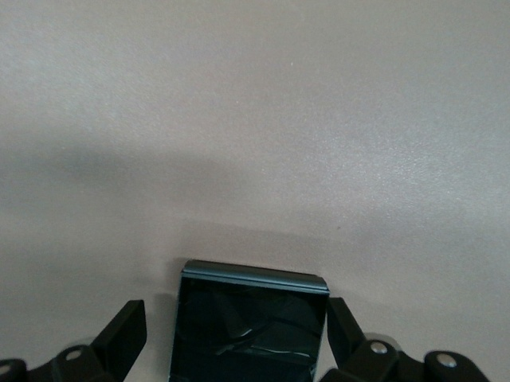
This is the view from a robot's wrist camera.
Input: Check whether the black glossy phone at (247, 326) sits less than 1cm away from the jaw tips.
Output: Nope.
